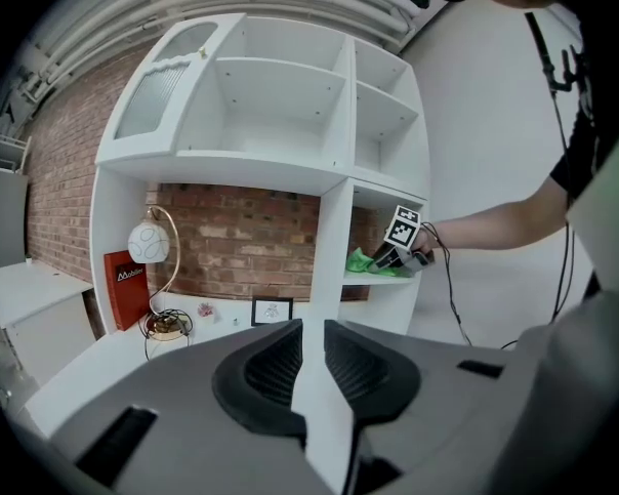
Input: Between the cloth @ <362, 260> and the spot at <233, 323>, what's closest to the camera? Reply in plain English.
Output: The cloth @ <362, 260>, I think.
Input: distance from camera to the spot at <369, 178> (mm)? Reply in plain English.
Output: I'd say 351 mm.
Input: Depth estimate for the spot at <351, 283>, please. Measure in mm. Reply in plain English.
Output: Depth: 378 mm.
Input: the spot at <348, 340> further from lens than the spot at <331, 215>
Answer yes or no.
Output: No.
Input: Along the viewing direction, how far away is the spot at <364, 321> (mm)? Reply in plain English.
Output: The spot at <364, 321> sits about 670 mm away.
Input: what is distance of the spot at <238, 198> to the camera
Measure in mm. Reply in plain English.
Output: 575 mm from the camera.
